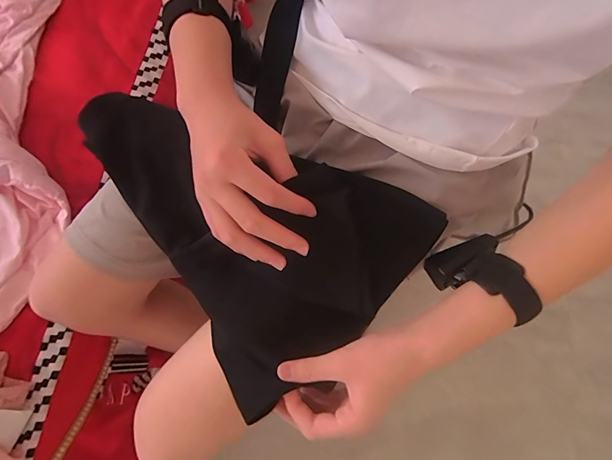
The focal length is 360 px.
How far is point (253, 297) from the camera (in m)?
0.348
